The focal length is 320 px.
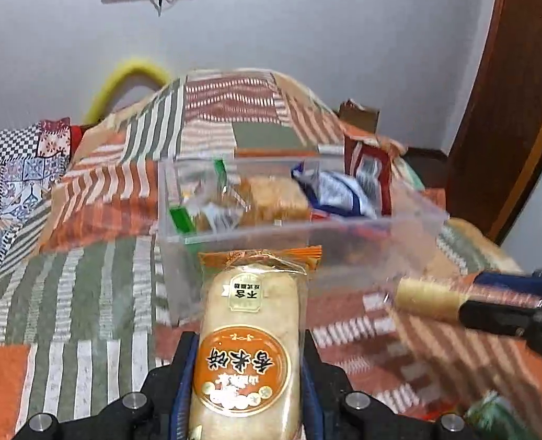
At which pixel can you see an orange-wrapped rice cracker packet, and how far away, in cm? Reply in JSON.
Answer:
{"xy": [248, 356], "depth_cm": 9.1}

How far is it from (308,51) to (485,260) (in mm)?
1485

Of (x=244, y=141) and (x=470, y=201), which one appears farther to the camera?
(x=470, y=201)

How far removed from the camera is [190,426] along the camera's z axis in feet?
0.250

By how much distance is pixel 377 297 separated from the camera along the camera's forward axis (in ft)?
0.889

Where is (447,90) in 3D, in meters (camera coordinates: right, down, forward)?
(1.250, -0.948, 1.900)

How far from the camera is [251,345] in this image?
0.308 feet

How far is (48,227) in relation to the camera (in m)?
0.369

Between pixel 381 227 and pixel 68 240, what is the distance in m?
0.332

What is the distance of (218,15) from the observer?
125.9cm

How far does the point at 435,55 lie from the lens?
1689 millimetres

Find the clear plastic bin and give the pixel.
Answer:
(415, 220)

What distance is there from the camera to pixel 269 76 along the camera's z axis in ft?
2.322

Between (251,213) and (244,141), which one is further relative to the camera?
(244,141)

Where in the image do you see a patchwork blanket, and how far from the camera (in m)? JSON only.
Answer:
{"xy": [49, 288], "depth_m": 0.227}

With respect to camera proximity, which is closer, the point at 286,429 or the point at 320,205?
the point at 286,429

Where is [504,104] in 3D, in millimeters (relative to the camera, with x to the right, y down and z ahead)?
(1514, -798, 1581)

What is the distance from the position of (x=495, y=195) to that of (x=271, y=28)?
66.41 inches

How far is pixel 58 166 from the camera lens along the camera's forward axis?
73.8 centimetres
